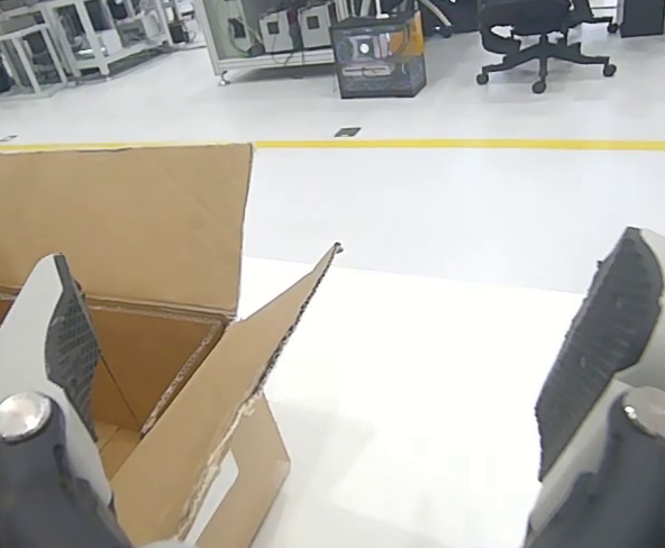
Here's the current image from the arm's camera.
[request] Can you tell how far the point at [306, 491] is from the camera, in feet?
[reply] approx. 1.4 feet
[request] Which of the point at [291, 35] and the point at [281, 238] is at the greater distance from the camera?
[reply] the point at [291, 35]
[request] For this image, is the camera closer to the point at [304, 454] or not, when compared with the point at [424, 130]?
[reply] yes
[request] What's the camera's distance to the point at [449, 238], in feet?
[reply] approx. 5.9 feet
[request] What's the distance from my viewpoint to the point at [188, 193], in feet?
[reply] approx. 1.3 feet
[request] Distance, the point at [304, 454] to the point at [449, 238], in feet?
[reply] approx. 4.6 feet
